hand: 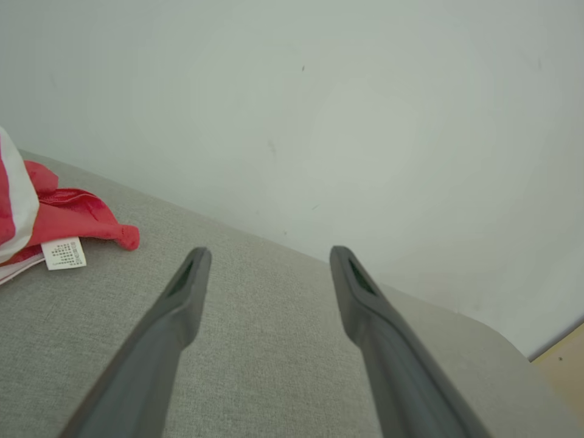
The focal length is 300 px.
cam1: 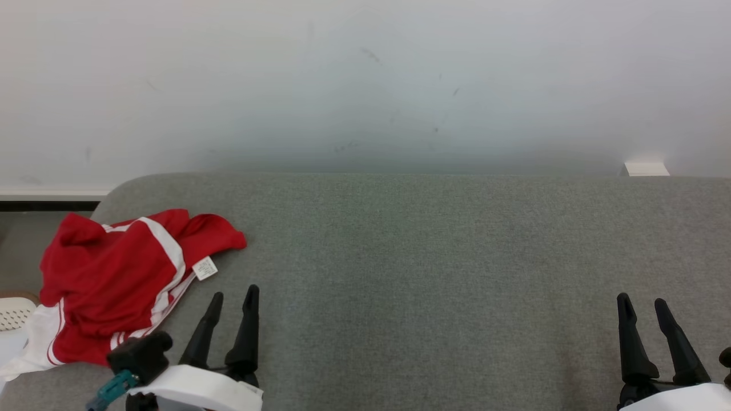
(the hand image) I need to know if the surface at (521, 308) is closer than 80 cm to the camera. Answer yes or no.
No
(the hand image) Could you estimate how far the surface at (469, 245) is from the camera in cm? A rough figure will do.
89 cm
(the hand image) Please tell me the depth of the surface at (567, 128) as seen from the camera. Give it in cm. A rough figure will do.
77 cm
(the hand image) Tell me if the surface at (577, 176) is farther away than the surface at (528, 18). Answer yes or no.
Yes
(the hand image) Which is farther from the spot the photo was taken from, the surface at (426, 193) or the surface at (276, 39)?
The surface at (426, 193)
